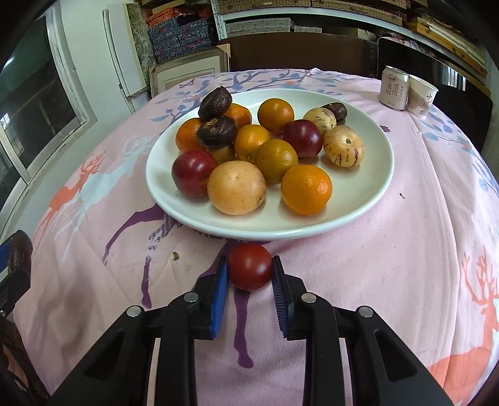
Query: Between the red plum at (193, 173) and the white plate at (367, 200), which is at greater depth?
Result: The red plum
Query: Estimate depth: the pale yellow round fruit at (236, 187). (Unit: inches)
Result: Approx. 5.1 in
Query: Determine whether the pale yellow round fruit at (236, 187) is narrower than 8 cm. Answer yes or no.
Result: Yes
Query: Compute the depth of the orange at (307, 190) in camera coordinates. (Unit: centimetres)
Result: Approx. 12.2 cm
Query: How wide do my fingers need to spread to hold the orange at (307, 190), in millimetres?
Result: Approx. 36 mm
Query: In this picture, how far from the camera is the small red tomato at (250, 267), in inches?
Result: Approx. 4.3 in
